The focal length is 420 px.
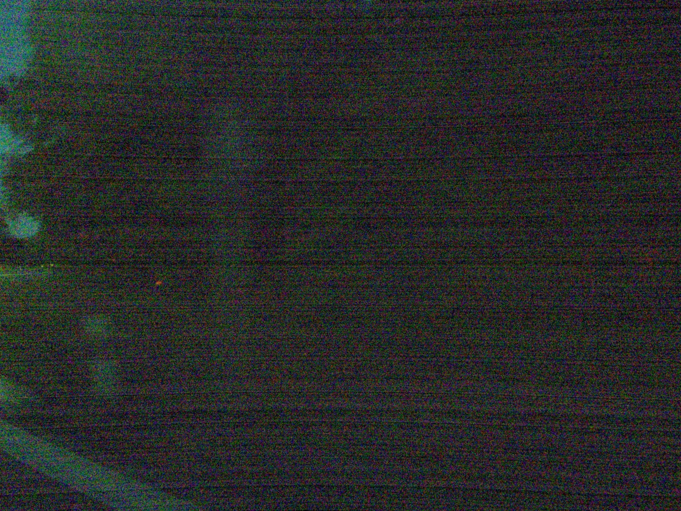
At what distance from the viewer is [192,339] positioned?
7470 mm

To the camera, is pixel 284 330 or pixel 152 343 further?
pixel 152 343

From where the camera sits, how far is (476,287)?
590 cm

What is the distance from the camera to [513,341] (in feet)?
18.1

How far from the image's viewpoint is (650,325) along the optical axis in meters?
5.48

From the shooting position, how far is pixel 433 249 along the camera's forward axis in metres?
6.64

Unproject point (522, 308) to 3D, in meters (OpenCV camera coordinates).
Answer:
(2.49, 0.70, 5.89)

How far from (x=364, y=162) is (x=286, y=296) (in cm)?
278

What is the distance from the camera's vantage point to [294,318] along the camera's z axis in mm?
7257

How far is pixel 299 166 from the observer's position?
823 cm

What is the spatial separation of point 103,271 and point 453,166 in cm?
1094

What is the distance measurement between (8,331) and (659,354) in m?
11.4

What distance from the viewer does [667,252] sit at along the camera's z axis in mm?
5235

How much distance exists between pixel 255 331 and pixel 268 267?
3.91 ft

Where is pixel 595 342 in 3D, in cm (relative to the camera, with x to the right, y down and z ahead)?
(307, 101, 523)

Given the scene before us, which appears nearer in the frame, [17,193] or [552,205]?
[552,205]

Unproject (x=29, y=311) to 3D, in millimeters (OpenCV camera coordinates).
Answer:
(-9839, 1691, 12646)

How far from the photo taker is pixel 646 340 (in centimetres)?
504

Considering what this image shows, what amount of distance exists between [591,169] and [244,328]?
5.75 metres

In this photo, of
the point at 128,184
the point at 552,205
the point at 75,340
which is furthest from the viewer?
the point at 128,184

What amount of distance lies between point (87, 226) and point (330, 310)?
981 centimetres

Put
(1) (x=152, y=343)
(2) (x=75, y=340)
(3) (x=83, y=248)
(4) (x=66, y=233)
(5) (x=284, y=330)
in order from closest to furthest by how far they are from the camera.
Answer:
(5) (x=284, y=330) → (1) (x=152, y=343) → (2) (x=75, y=340) → (3) (x=83, y=248) → (4) (x=66, y=233)

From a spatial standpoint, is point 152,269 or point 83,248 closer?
point 152,269
